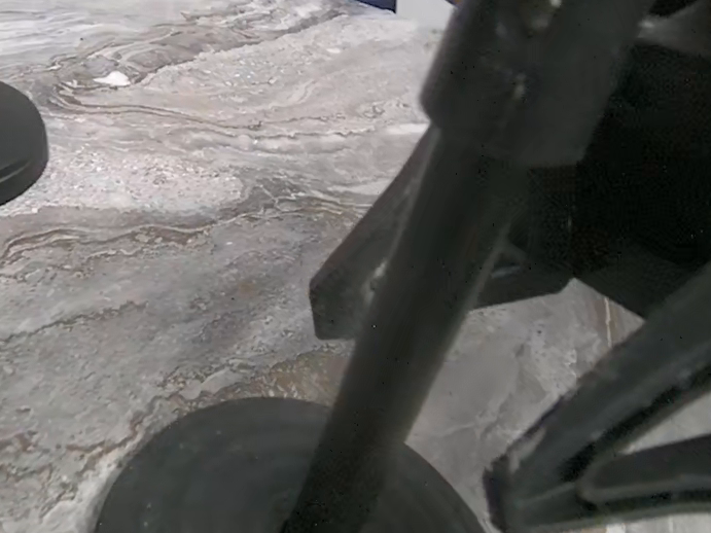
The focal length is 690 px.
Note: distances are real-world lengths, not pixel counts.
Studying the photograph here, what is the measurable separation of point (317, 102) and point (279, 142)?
64 mm

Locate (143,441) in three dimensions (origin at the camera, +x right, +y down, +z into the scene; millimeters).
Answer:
(-65, 50, 201)

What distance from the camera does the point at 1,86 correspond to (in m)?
0.314

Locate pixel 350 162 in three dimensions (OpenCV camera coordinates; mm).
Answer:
(-7, -52, 381)

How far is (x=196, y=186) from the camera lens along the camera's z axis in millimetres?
321

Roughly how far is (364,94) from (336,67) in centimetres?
3.8

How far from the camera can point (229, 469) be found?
18.2 centimetres

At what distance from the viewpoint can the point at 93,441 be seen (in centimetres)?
19.5

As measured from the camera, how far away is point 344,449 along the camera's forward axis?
13.8cm

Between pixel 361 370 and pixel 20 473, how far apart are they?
0.114m

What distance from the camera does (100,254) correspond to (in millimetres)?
264

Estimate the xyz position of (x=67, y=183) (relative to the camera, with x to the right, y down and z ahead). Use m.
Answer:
(-0.132, -0.036, 0.294)

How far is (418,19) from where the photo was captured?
0.669 metres

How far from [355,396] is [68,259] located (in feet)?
0.554

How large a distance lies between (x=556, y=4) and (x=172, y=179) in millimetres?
254

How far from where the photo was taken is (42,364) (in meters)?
0.212

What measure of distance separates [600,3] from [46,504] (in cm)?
16.6

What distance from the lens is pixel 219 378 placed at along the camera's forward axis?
9.14 inches
